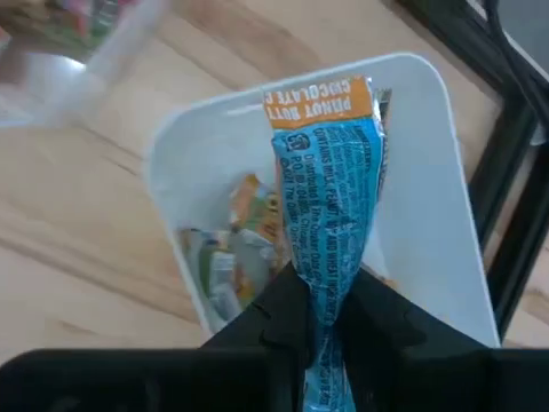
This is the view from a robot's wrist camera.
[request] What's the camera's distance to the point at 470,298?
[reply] 204 mm
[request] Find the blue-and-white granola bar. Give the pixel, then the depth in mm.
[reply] 326,183, 76 mm
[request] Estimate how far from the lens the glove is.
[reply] Not in frame
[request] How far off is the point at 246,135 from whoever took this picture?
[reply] 212 mm
